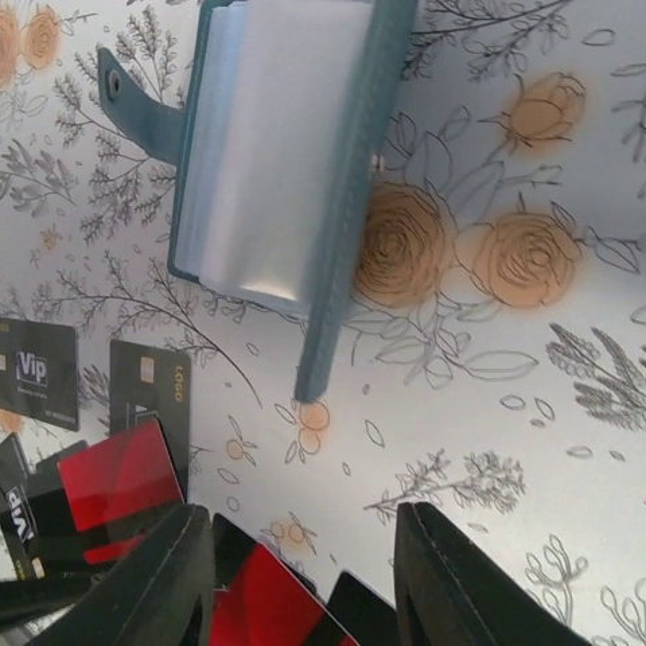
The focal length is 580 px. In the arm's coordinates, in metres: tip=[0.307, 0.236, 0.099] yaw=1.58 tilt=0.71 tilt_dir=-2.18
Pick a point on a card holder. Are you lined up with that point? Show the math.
Card holder: at (265, 148)
Where the gripper would land if lowered straight down: (492, 429)
Error right in the image ≈ -0.070 m
Error up in the image ≈ 0.089 m
Image right, in the arm's axes = (cos(yaw), sin(yaw)) = (cos(1.58), sin(1.58)) = (-0.009, 1.000)
Image up, in the arm's axes = (-sin(yaw), cos(yaw)) = (-1.000, -0.009)
Move = error right × image right + error up × image up = -0.070 × (-0.009, 1.000) + 0.089 × (-1.000, -0.009) = (-0.088, -0.071) m
New position = tip + move = (0.307, 0.236) + (-0.088, -0.071) = (0.219, 0.165) m
Length of the move = √((-0.088)² + (-0.071)²) = 0.113 m
Lined up (within 0.02 m)? 0.113 ≥ 0.02, so no
